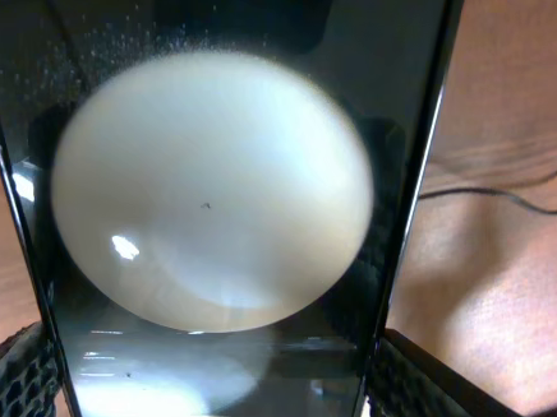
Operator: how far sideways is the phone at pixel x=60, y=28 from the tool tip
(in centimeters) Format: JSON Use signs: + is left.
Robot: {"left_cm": 2.3}
